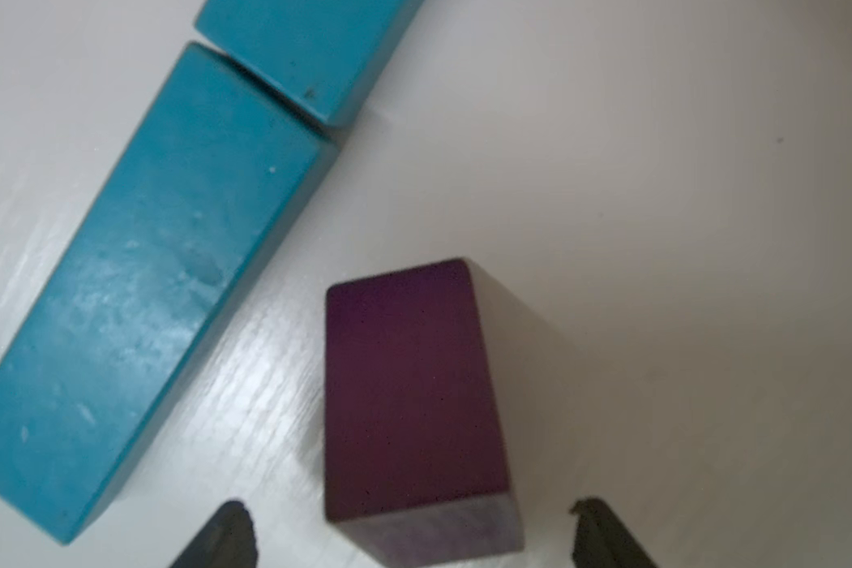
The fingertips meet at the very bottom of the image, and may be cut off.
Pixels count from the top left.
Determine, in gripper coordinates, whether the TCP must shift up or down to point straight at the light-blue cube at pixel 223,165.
You'd move up.
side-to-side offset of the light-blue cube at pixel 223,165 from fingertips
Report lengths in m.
0.034 m left, roughly.
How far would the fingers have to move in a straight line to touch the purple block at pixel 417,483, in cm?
1.7 cm from the fingertips.
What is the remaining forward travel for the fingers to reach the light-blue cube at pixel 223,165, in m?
Approx. 0.031 m.
